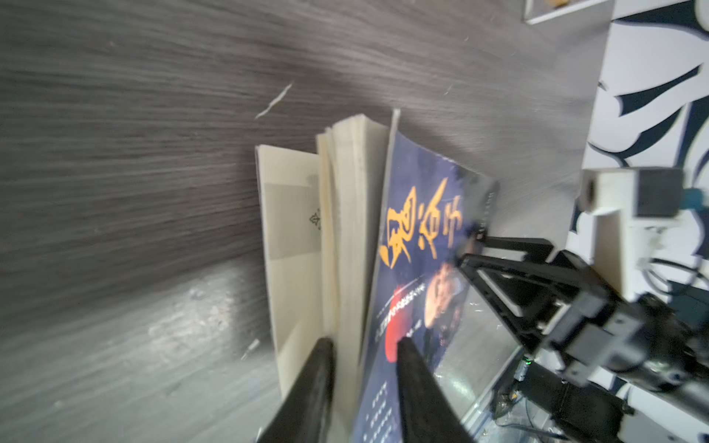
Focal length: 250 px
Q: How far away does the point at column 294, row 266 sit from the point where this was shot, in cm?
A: 13.1 cm
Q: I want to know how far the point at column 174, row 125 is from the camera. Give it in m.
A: 0.094 m
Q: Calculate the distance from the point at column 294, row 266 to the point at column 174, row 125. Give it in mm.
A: 77 mm
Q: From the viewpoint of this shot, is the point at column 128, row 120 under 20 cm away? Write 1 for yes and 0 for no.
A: 1
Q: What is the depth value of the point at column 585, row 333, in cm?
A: 16.8 cm
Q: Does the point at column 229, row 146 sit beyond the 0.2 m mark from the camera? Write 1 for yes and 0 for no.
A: 0
